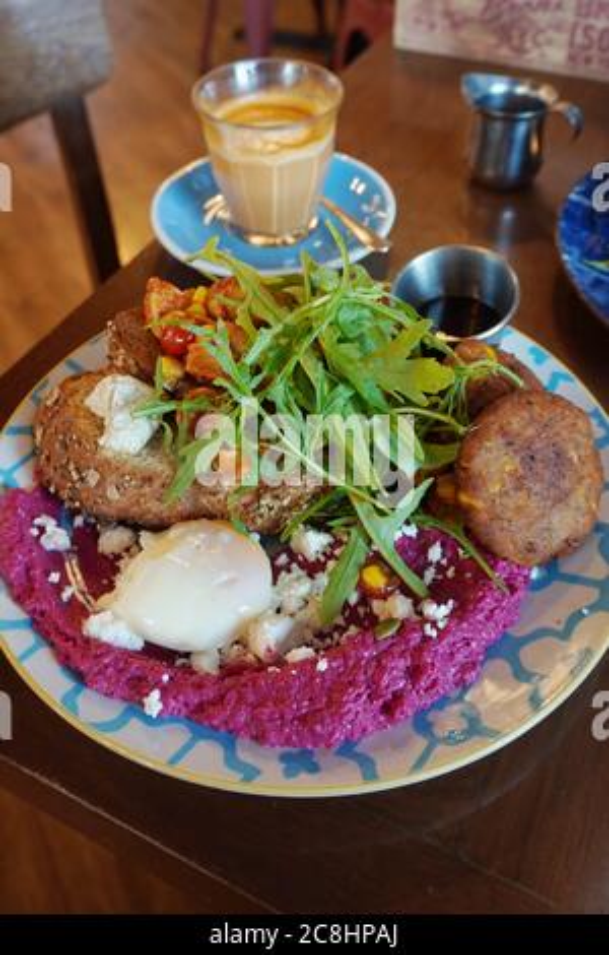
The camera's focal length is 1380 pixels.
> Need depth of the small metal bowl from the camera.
26.7 inches
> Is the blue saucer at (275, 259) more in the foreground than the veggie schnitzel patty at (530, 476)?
no
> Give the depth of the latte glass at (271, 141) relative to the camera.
29.0 inches
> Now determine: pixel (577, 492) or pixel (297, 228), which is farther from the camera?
pixel (297, 228)
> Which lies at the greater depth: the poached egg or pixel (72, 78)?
pixel (72, 78)
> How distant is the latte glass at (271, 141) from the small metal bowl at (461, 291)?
5.6 inches
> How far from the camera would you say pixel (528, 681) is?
21.4 inches
